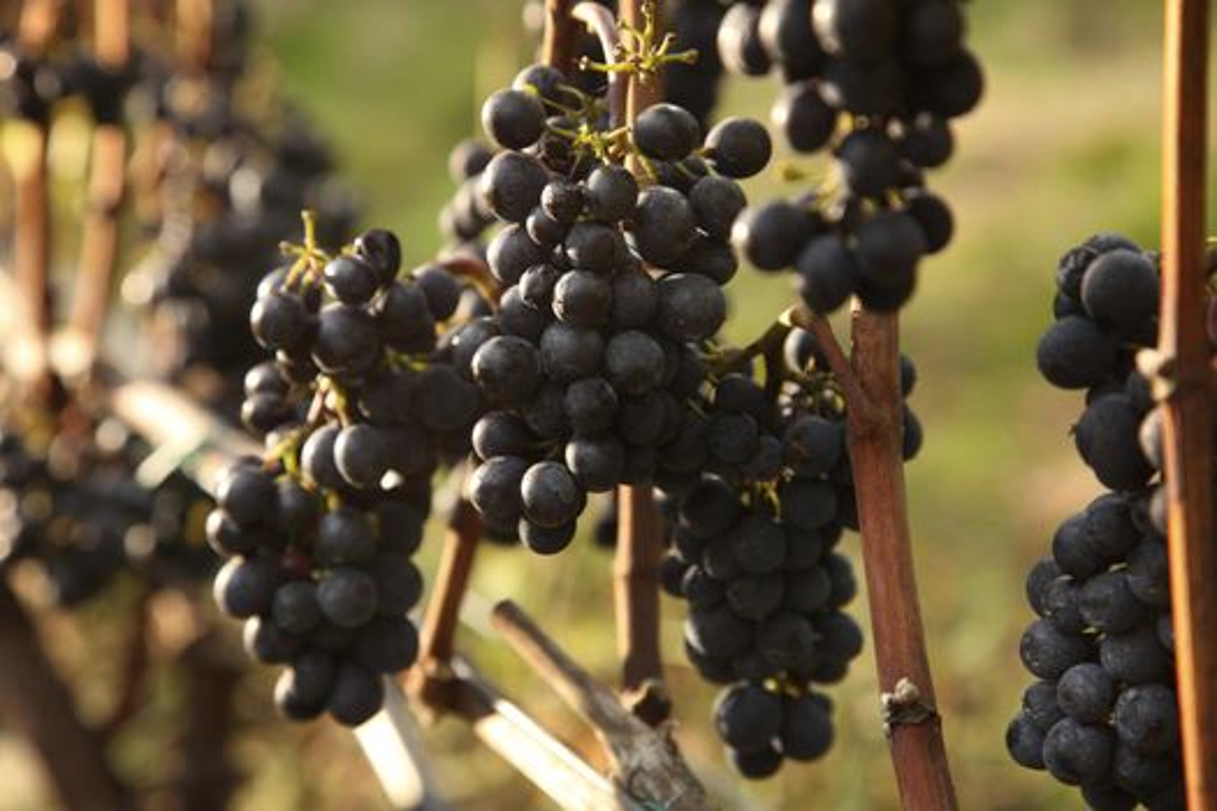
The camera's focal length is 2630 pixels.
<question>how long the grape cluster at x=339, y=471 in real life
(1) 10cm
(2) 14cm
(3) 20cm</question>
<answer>1</answer>
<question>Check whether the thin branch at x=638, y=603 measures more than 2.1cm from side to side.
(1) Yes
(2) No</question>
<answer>2</answer>
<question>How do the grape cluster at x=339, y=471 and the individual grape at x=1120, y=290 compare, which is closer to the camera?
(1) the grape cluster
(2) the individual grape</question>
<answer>2</answer>
